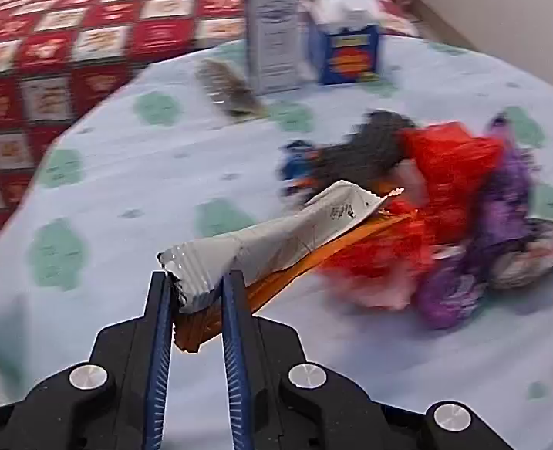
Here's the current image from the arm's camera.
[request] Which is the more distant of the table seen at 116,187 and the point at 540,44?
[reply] the point at 540,44
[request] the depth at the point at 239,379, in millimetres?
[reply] approximately 82 millimetres
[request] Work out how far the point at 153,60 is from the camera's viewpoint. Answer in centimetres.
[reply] approximately 64.9 centimetres
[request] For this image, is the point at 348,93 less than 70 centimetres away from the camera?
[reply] yes
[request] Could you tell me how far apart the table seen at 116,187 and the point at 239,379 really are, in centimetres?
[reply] approximately 30.9 centimetres
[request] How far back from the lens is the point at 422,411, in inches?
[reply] approximately 8.9 inches
